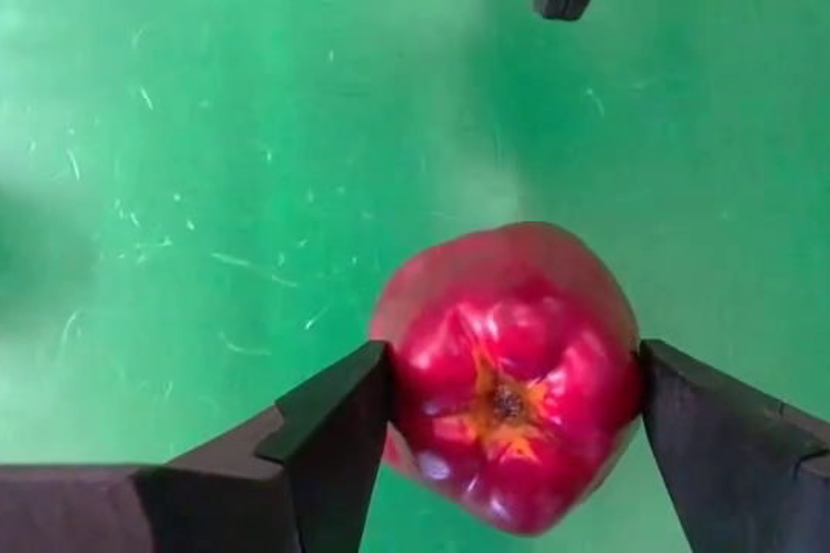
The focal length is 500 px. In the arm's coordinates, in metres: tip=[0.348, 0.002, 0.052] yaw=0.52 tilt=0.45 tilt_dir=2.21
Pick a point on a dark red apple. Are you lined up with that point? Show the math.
Dark red apple: at (507, 377)
Spot straight below the gripper: (518, 367)
Gap right in the image: about -0.001 m
Gap up in the image: about 0.000 m
Image right, in the arm's axes = (cos(yaw), sin(yaw)) = (cos(0.52), sin(0.52)) = (0.868, 0.497)
Image up, in the arm's axes = (-sin(yaw), cos(yaw)) = (-0.497, 0.868)
Move = gap right * image right + gap up * image up = -0.001 * (0.868, 0.497) + 0.000 * (-0.497, 0.868) = (-0.001, 0.000) m
Goal = tip + move = (0.348, 0.002) + (-0.001, 0.000) = (0.347, 0.002) m
Distance to move = sqrt((-0.001)^2 + 0.000^2) = 0.001 m
Lined up (within 0.02 m)? 0.001 < 0.02, so yes
